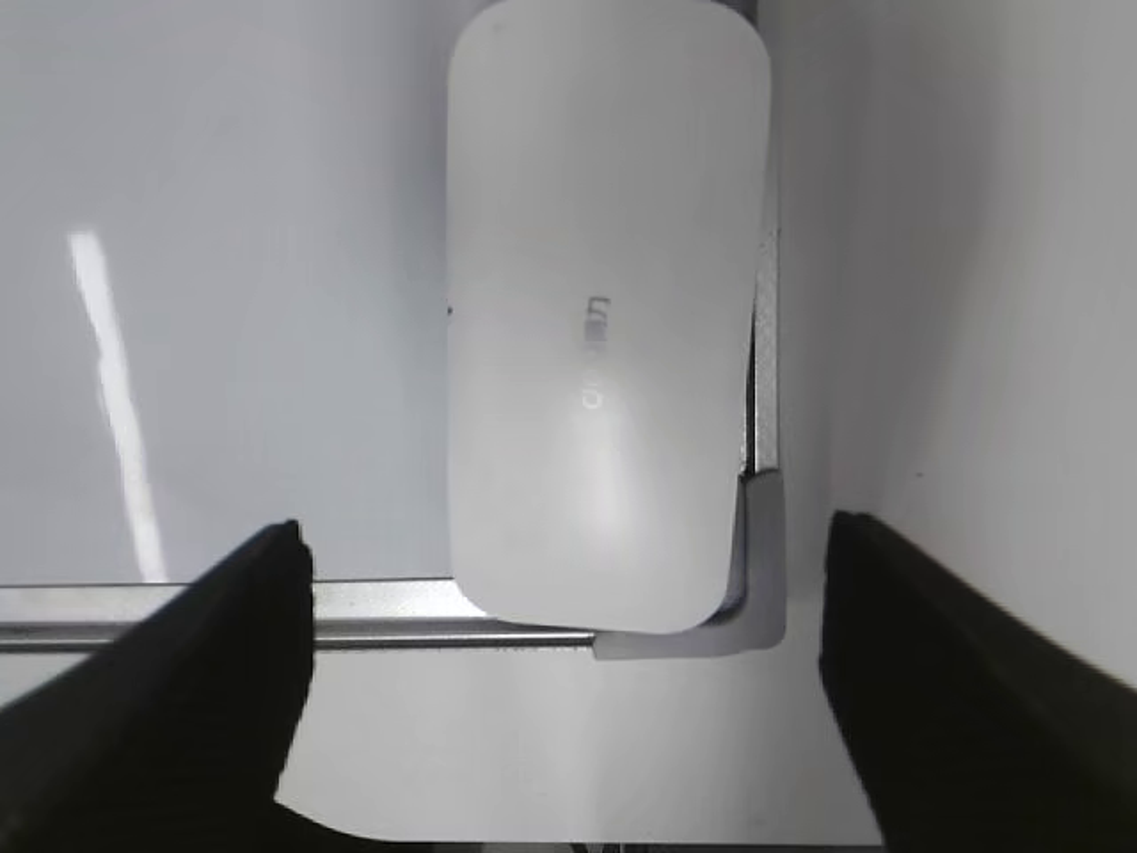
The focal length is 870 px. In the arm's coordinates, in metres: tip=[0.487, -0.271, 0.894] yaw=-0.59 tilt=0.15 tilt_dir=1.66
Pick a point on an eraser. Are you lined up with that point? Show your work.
Eraser: pixel (604, 301)
Spot straight below the gripper: (587, 422)
Offset right in the image ≈ 0.004 m
Offset up in the image ≈ 0.025 m
Image right, in the arm's axes = (cos(yaw), sin(yaw)) = (cos(-0.59), sin(-0.59)) = (0.831, -0.556)
Image up, in the arm's axes = (-sin(yaw), cos(yaw)) = (0.556, 0.831)
Move = offset right * image right + offset up * image up = 0.004 * (0.831, -0.556) + 0.025 * (0.556, 0.831) = (0.017, 0.019) m
Goal = tip + move = (0.487, -0.271) + (0.017, 0.019) = (0.504, -0.252) m
Length of the move = sqrt(0.017^2 + 0.019^2) = 0.025 m
Lined up (within 0.02 m)? 0.025 >= 0.02, so no
